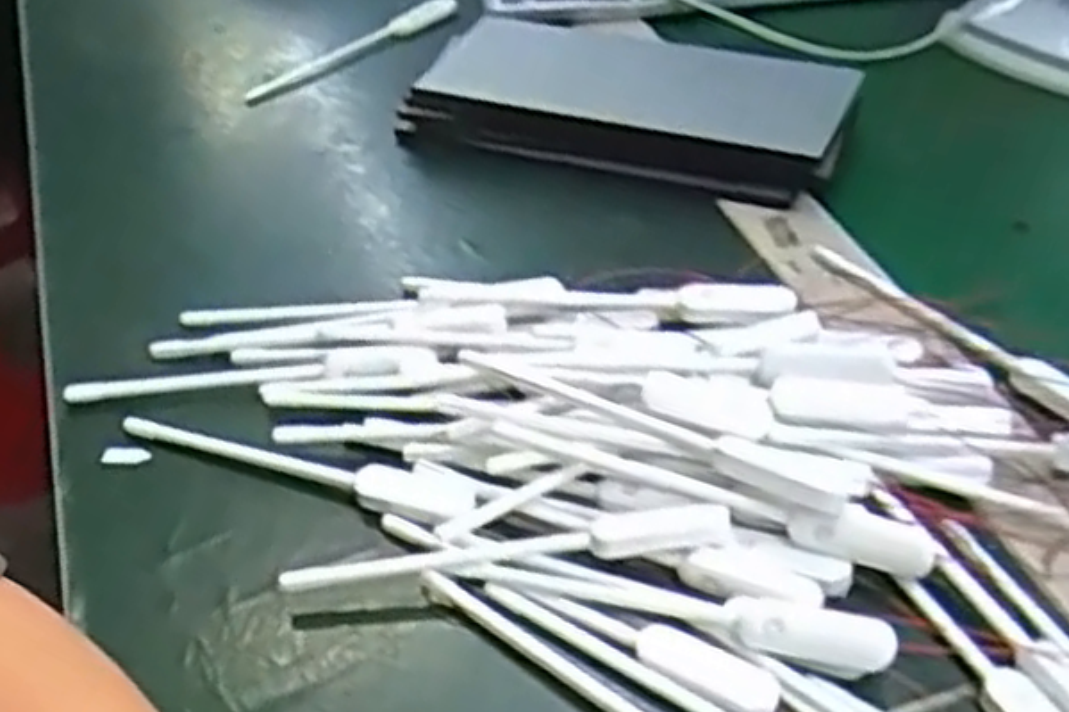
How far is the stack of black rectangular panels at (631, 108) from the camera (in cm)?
60.4
